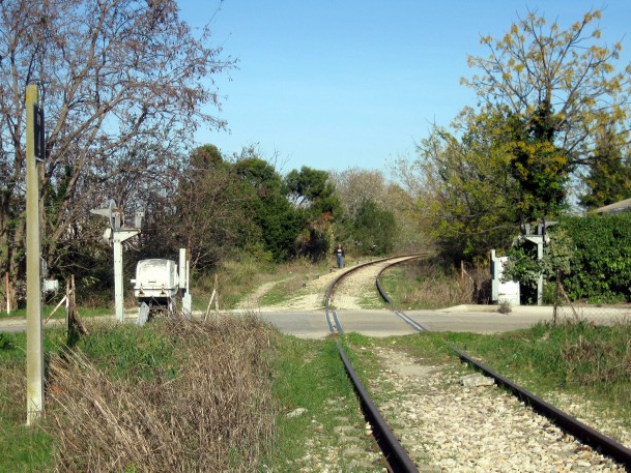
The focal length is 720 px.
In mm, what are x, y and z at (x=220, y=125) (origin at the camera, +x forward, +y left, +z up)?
(23416, 3112, 3620)

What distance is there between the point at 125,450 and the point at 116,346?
5.22 metres

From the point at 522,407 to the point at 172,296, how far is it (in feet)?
28.1

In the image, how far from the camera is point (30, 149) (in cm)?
841

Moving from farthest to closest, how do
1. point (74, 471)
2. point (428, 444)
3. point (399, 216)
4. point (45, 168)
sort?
1. point (399, 216)
2. point (45, 168)
3. point (428, 444)
4. point (74, 471)

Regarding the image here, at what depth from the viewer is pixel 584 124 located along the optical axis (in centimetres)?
2937

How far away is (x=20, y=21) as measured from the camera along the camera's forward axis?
21979 millimetres

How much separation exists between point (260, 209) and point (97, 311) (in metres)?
21.4

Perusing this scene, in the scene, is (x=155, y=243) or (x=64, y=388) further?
(x=155, y=243)

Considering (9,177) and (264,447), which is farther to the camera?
(9,177)

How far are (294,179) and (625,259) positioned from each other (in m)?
33.5

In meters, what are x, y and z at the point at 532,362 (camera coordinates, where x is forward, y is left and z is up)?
(11.83, -3.58, -2.09)

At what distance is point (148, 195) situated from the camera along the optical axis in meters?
25.9

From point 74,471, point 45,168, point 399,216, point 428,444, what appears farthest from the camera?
point 399,216

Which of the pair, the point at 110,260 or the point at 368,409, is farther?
the point at 110,260

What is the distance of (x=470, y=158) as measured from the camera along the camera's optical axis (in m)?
29.6

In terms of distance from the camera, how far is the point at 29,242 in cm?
846

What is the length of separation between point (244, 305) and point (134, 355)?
15.0 meters

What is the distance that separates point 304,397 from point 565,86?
78.6 ft

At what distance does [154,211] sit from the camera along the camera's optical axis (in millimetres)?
27018

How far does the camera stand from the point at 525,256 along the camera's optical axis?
23383 millimetres

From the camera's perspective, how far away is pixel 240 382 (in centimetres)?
801

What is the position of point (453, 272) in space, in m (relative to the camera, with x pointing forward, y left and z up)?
(30.86, -5.95, -1.56)
